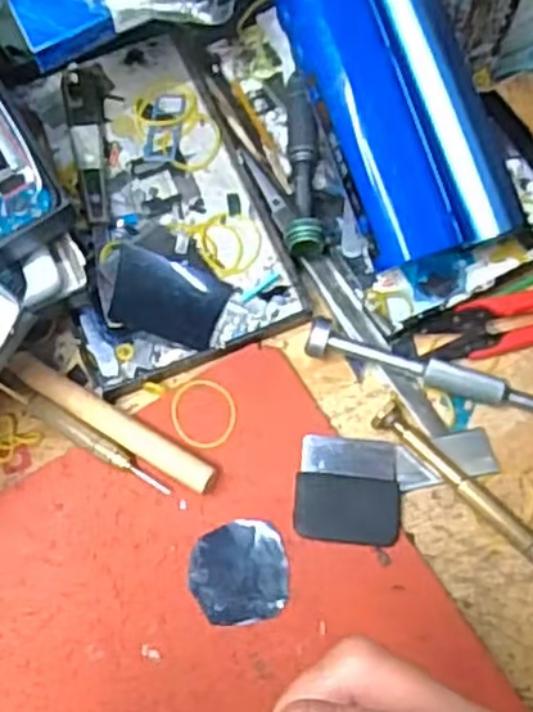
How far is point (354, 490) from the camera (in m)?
0.34
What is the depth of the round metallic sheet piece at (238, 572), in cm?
32.9
